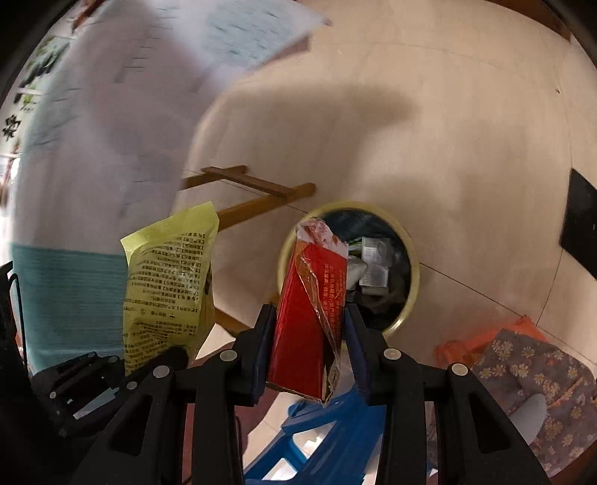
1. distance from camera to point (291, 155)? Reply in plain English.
In this image, the depth of point (291, 155) is roughly 92.3 cm.
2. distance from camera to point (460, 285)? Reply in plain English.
In this image, the depth of point (460, 285) is roughly 59.4 cm.
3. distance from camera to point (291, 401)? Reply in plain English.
In this image, the depth of point (291, 401) is roughly 89.8 cm.
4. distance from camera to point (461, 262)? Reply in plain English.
In this image, the depth of point (461, 262) is roughly 59.5 cm.
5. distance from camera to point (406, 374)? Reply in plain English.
In this image, the depth of point (406, 374) is roughly 6.5 cm.
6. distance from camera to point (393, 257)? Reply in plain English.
In this image, the depth of point (393, 257) is roughly 62.3 cm.
